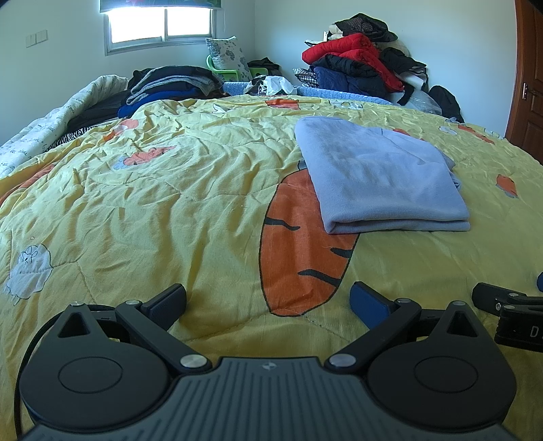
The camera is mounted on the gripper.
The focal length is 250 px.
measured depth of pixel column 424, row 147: 278 millimeters.
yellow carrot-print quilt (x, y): column 190, row 210
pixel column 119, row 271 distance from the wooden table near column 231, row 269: Not in view.
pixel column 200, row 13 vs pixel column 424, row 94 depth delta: 377 millimeters.
